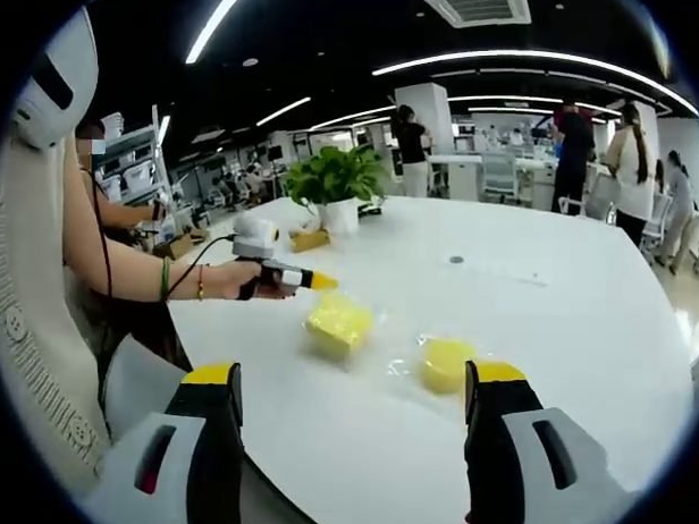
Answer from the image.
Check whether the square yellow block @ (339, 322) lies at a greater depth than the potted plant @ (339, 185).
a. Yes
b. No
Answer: b
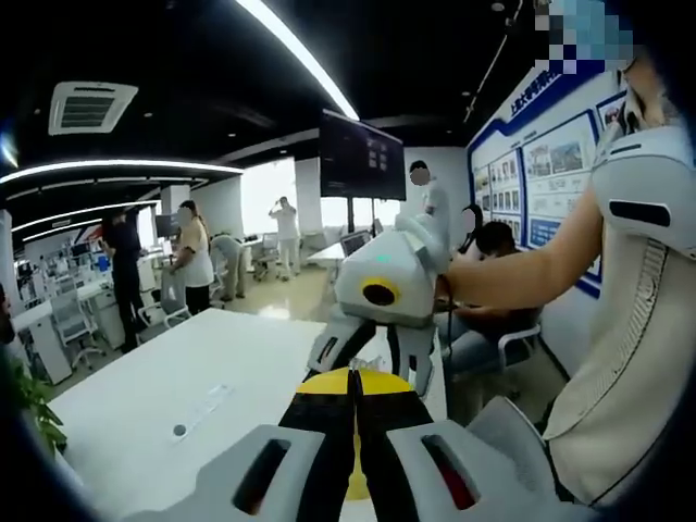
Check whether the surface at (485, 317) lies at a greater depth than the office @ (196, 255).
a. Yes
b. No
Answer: b
